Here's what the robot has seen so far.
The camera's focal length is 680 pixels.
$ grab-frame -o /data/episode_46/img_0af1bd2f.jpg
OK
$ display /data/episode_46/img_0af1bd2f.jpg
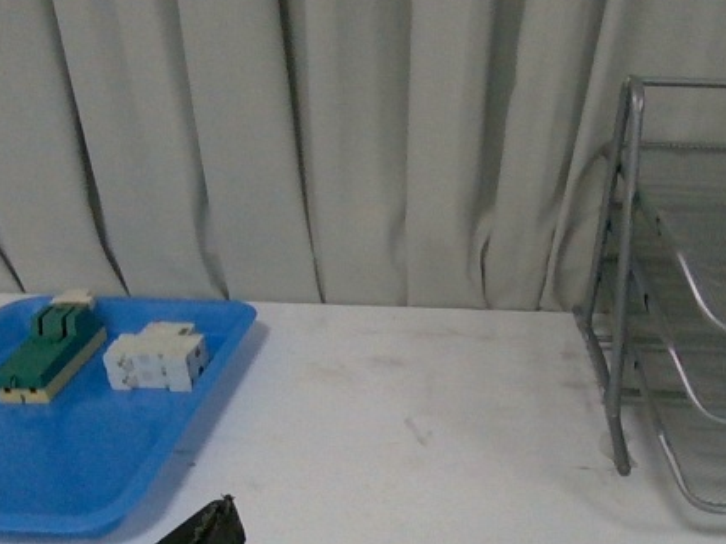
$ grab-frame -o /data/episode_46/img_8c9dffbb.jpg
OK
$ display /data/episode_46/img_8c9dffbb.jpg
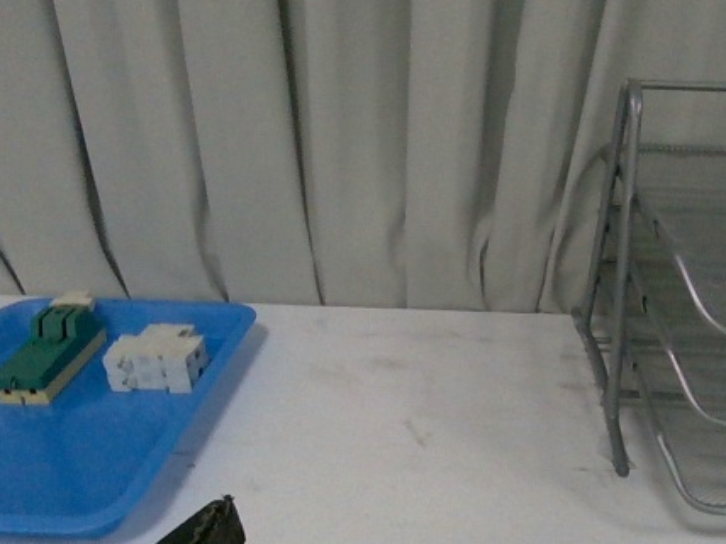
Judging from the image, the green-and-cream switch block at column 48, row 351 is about 125 millimeters long.
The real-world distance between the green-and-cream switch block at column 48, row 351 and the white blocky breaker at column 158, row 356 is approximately 112 millimeters.
